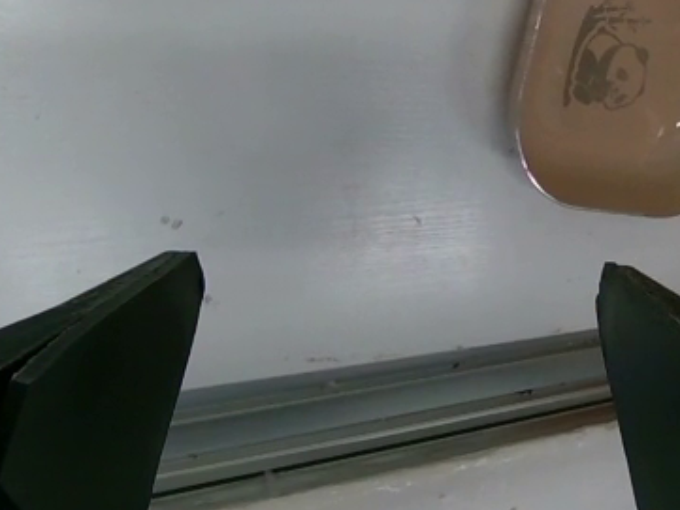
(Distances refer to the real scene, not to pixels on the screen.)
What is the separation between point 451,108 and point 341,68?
5.7 cm

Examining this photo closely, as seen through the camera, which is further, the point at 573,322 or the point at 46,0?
the point at 573,322

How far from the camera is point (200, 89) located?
30.5cm

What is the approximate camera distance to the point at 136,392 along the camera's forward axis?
4.97 inches

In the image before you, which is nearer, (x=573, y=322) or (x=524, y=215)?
(x=524, y=215)

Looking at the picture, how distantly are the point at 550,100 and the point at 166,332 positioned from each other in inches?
10.60

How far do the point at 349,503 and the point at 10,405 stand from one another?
1.106 feet

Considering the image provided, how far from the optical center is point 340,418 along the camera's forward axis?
0.396 m

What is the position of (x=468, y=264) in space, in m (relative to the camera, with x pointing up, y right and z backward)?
(-0.005, 0.066, -0.377)

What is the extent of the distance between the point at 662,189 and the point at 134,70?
26.7 cm

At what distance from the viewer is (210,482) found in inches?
15.32

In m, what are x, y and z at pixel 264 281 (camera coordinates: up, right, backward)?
(-0.011, -0.034, -0.347)

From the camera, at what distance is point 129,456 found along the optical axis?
0.124 m

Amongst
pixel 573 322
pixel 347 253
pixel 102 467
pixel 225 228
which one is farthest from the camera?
pixel 573 322

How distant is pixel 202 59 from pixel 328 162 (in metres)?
0.071

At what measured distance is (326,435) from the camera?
0.399 meters

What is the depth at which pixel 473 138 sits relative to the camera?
0.349m

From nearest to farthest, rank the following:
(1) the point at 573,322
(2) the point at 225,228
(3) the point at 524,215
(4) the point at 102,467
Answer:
1. (4) the point at 102,467
2. (2) the point at 225,228
3. (3) the point at 524,215
4. (1) the point at 573,322

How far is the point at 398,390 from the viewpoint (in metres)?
0.399

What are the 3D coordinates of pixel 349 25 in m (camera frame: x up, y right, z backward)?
(0.098, 0.004, -0.311)

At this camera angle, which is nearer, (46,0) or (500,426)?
(46,0)

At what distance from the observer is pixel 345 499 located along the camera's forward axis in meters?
0.403

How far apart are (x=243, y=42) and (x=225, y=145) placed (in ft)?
0.145
